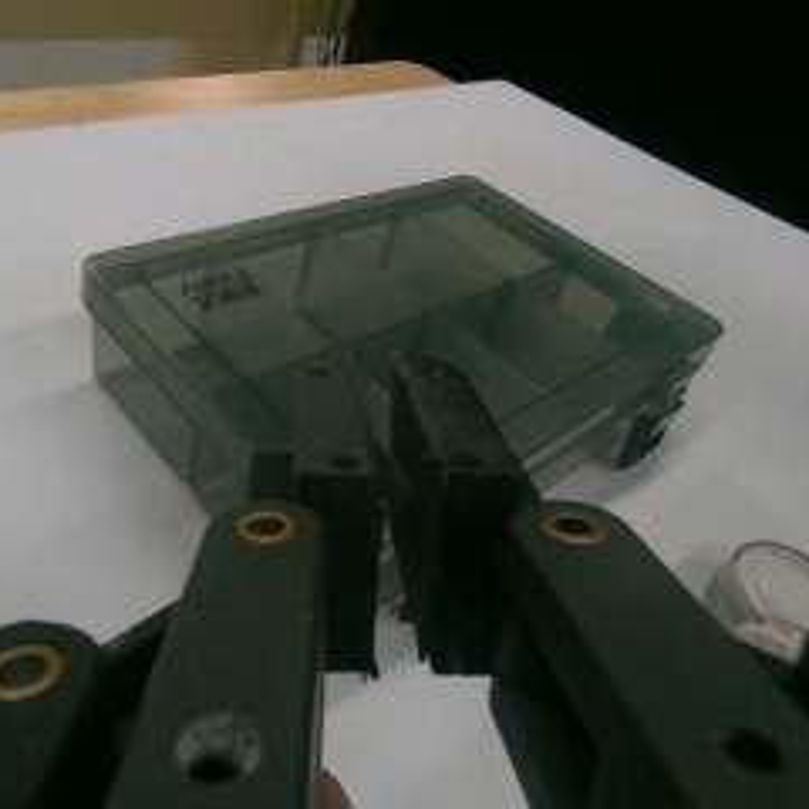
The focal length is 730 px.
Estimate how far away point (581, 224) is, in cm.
44.1
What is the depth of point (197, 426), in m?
0.200
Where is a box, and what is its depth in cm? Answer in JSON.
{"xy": [426, 267], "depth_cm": 27.9}
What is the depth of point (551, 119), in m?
0.573
